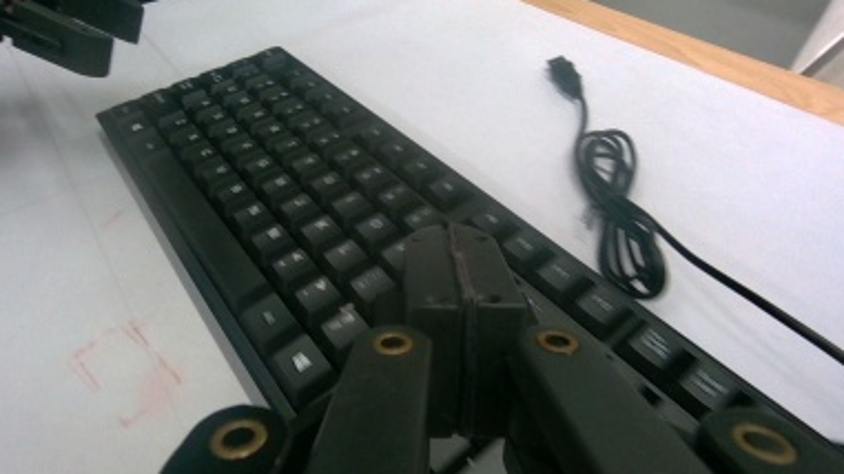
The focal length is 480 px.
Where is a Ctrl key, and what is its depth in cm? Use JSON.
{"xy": [300, 366], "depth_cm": 16.4}
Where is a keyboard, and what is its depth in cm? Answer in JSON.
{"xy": [291, 189], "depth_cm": 22.7}
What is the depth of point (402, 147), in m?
0.24
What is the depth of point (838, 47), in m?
1.64
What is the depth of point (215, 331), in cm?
19.6
